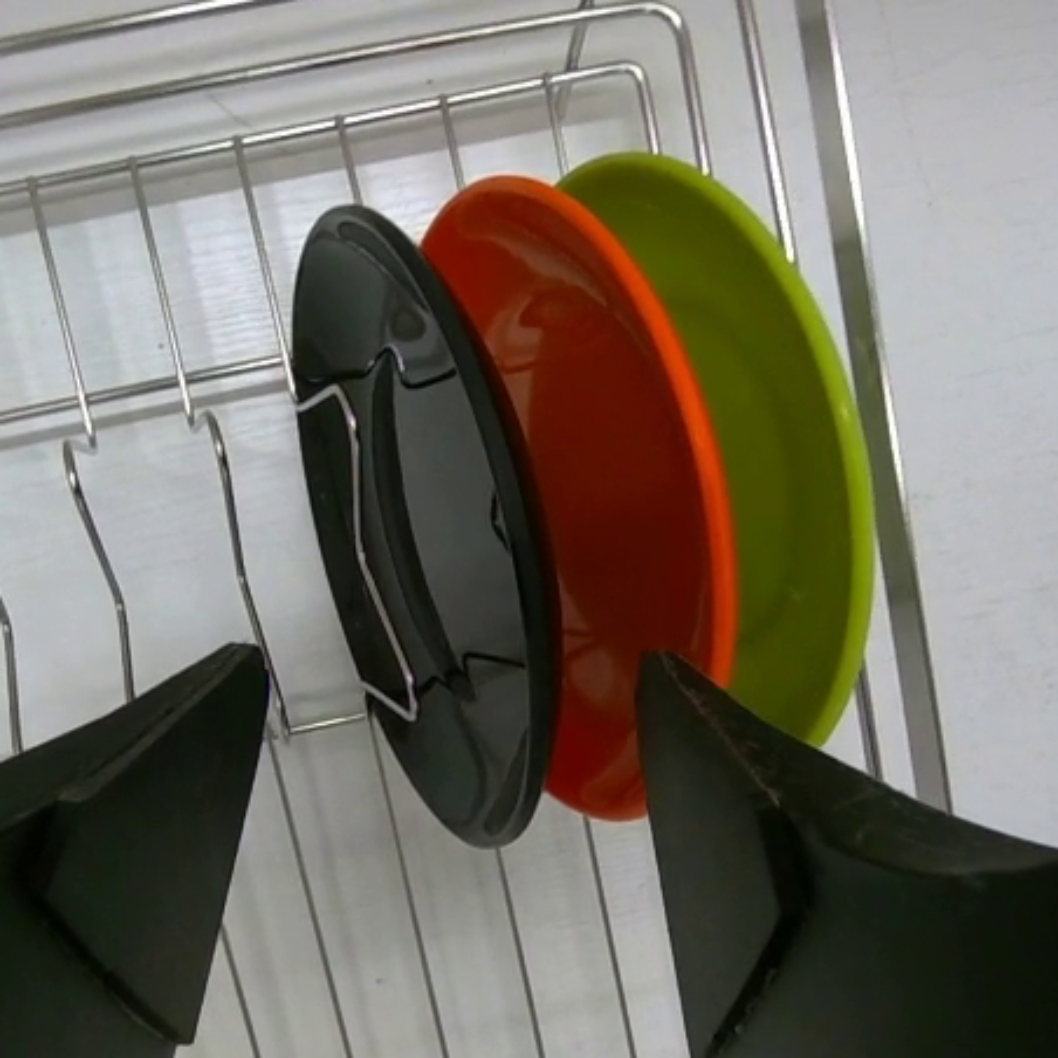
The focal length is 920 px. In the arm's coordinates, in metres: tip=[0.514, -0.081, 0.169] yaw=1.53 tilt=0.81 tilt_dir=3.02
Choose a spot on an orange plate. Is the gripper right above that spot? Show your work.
Orange plate: at (614, 488)
Where the gripper would land: (437, 624)
Error right in the picture: about 0.035 m
Error up in the picture: about 0.029 m
Picture right, in the arm's axes = (cos(yaw), sin(yaw)) = (cos(1.53), sin(1.53)) = (0.041, 0.999)
Picture up, in the arm's axes = (-sin(yaw), cos(yaw)) = (-0.999, 0.041)
Move = error right * picture right + error up * picture up = 0.035 * (0.041, 0.999) + 0.029 * (-0.999, 0.041) = (-0.028, 0.036) m
Goal = tip + move = (0.514, -0.081) + (-0.028, 0.036) = (0.486, -0.045) m
Distance to move = sqrt((-0.028)^2 + 0.036^2) = 0.046 m
Lined up (within 0.02 m)? 0.046 >= 0.02, so no
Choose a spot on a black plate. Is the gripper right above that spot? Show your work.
Black plate: at (427, 581)
Where the gripper would land: (437, 624)
Error right in the picture: about -0.002 m
Error up in the picture: about 0.009 m
Picture right, in the arm's axes = (cos(yaw), sin(yaw)) = (cos(1.53), sin(1.53)) = (0.041, 0.999)
Picture up, in the arm's axes = (-sin(yaw), cos(yaw)) = (-0.999, 0.041)
Move = error right * picture right + error up * picture up = -0.002 * (0.041, 0.999) + 0.009 * (-0.999, 0.041) = (-0.009, -0.002) m
Goal = tip + move = (0.514, -0.081) + (-0.009, -0.002) = (0.505, -0.083) m
Distance to move = sqrt((-0.009)^2 + (-0.002)^2) = 0.009 m
Lined up (within 0.02 m)? 0.009 < 0.02, so yes
